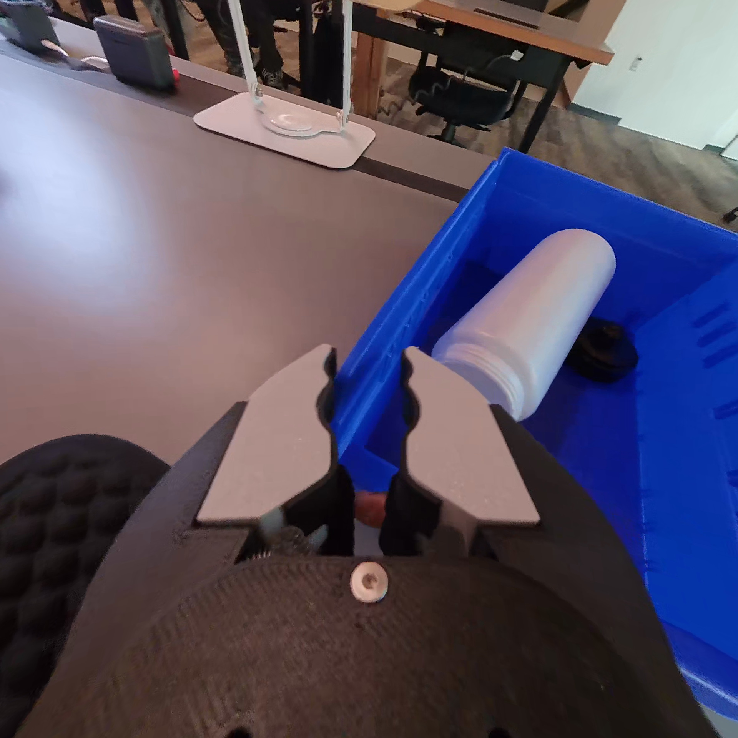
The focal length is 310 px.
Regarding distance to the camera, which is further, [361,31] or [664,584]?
[361,31]

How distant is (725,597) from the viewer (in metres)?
0.148

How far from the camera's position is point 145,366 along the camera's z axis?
211 mm

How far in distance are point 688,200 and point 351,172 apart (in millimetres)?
3435

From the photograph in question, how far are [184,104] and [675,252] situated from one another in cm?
62.1

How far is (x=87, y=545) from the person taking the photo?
0.137 m

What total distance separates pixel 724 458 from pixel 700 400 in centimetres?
4.8

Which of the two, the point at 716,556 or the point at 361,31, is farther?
the point at 361,31

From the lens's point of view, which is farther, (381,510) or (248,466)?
(381,510)

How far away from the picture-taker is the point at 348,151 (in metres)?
0.438

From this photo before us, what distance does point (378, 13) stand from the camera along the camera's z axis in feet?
4.139

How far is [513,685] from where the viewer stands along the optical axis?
4.0 centimetres

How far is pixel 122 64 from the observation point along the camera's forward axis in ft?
1.435

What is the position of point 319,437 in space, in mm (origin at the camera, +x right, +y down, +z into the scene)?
(-13, 18, 82)

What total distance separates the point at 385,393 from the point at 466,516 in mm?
134

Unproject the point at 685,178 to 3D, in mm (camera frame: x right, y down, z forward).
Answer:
(2774, -1667, 2716)

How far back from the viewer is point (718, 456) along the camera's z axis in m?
0.183
